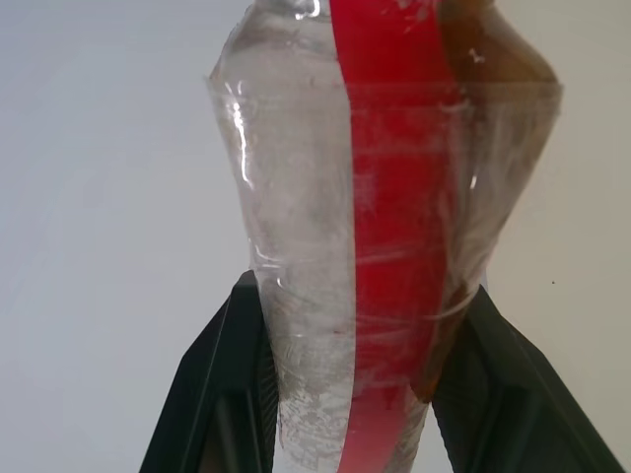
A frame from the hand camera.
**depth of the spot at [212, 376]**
~6.2 cm

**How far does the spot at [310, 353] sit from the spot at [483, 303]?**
~3.3 cm

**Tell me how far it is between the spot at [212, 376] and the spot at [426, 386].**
~4.0 cm

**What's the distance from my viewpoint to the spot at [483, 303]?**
~7.0 cm

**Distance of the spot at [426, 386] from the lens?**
~7.4 cm

